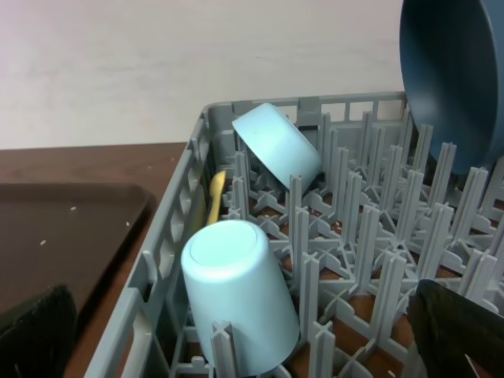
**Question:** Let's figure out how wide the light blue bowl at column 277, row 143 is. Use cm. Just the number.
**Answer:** 5.3

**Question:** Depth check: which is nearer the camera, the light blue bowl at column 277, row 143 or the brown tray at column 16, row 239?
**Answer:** light blue bowl

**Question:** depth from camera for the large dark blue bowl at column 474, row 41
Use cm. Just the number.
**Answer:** 33.2

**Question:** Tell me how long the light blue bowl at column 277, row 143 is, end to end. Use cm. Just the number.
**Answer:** 10.2

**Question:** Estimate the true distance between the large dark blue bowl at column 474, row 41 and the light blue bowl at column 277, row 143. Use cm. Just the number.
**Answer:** 21.6

